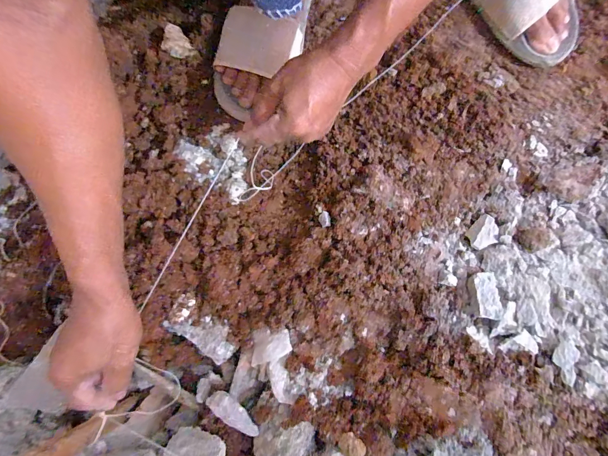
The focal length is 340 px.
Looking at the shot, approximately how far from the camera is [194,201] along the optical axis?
41.1 cm

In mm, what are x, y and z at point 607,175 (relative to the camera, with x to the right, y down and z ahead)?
(364, -63, 405)

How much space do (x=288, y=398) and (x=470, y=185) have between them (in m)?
0.321

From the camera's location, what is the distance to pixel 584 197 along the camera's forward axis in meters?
0.403

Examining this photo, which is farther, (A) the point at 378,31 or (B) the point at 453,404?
(B) the point at 453,404

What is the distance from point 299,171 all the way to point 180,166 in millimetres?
151

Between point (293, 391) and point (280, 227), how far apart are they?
7.20 inches

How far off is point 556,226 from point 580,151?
101 mm

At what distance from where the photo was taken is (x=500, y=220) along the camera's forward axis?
1.333 ft

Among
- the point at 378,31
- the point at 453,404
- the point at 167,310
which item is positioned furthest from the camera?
the point at 167,310

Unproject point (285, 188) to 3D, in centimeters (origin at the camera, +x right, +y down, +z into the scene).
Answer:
(-2.4, -5.0, 42.8)

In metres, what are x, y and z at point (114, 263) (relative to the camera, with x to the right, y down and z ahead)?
(-0.163, 0.030, 0.291)

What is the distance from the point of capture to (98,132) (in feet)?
0.821

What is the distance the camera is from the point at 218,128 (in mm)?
441

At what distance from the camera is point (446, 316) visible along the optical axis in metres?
0.361

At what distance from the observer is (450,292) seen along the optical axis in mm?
376

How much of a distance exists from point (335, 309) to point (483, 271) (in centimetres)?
17.4

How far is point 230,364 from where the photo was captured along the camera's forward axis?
1.318 feet

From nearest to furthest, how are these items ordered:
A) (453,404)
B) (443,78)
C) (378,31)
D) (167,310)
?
(378,31)
(453,404)
(167,310)
(443,78)

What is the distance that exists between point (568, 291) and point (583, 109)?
0.805ft

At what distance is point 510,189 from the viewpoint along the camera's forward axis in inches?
15.85

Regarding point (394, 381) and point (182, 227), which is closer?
point (394, 381)

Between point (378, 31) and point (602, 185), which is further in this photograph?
point (602, 185)
